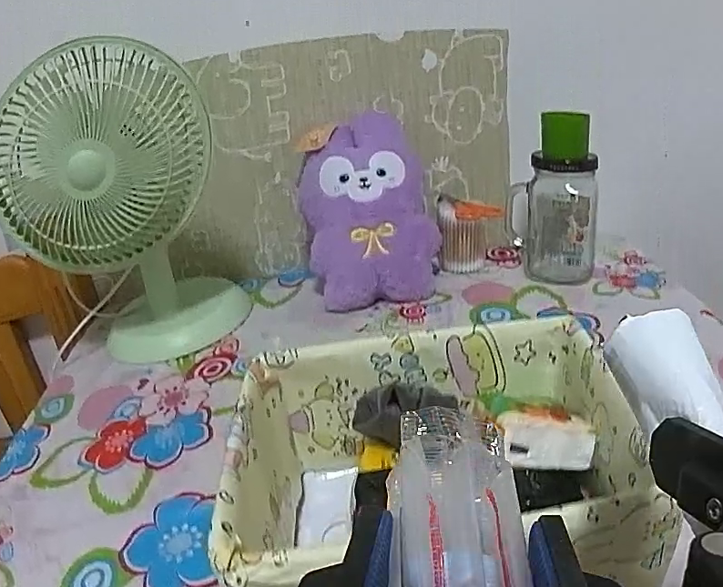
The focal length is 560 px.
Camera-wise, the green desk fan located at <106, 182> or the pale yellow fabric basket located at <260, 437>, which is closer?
the pale yellow fabric basket
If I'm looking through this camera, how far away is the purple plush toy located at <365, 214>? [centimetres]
approximately 57.1cm
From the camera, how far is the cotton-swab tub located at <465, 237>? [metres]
approximately 0.624m
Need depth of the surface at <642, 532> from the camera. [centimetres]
approximately 18.9cm
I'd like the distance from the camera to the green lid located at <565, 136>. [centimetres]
approximately 53.0cm
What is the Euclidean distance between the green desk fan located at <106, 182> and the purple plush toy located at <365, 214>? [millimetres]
approximately 260mm
